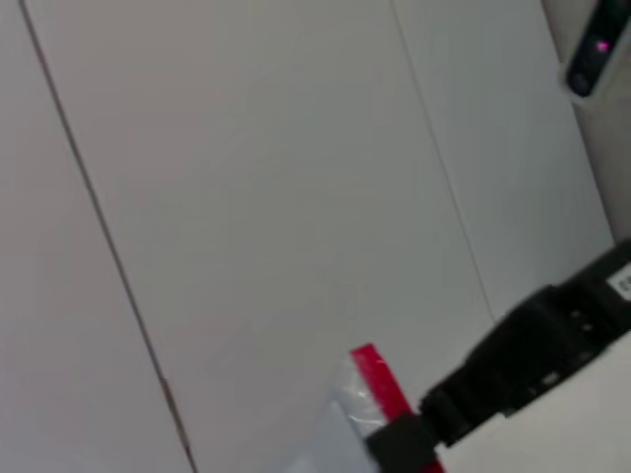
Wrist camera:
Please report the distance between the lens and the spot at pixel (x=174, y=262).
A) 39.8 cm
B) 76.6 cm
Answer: A)
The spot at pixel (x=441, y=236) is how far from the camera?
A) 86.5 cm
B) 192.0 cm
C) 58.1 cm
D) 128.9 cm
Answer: C)
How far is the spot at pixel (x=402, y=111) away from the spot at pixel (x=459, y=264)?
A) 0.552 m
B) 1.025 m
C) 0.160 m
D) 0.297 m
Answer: C)
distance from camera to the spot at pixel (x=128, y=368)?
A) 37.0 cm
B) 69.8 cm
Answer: A)
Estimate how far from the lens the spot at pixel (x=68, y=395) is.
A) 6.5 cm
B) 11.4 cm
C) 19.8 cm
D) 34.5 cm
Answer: D)
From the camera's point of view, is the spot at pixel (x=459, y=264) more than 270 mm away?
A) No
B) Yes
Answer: B)
